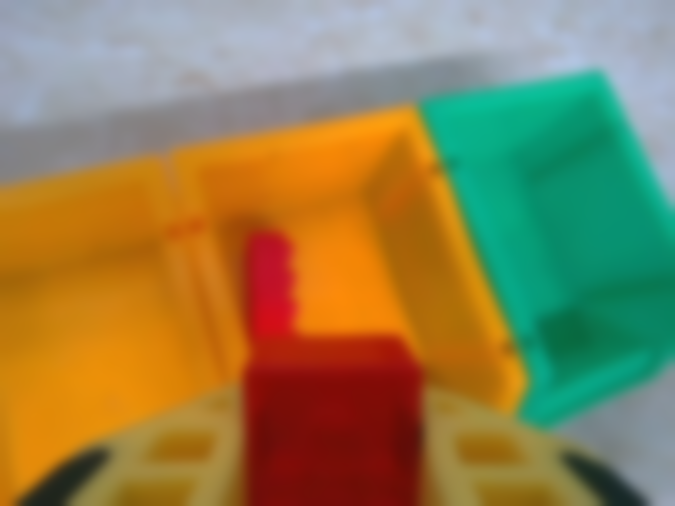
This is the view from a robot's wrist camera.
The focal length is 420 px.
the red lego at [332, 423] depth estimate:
7 centimeters
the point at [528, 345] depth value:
18 centimeters
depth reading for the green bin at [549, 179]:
28 centimeters
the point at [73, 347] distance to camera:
21 centimeters
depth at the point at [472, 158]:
28 centimeters
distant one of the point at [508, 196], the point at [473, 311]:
the point at [508, 196]
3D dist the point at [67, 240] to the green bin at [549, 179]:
29 centimeters
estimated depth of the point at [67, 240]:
20 centimeters
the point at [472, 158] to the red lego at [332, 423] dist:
25 centimeters
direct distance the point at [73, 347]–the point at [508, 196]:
29 centimeters
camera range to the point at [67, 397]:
21 centimeters
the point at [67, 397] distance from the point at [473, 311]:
21 centimeters
